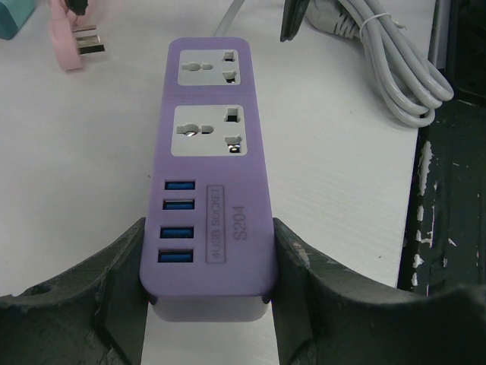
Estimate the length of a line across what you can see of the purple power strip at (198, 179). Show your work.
True size ≈ 4.7 cm
Edges: (152, 179), (266, 179)
Size in pixels = 266 - 152 = 114 px
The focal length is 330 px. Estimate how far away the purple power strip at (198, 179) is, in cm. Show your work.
Distance from the camera = focal length × true size / size in pixels = 330 × 4.7 / 114 = 13.6 cm
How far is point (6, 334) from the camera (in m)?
0.046
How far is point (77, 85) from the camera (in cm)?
25.6
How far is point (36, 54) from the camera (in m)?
0.269
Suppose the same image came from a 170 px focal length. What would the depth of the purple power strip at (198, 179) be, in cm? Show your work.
Distance from the camera = focal length × true size / size in pixels = 170 × 4.7 / 114 = 7.0 cm
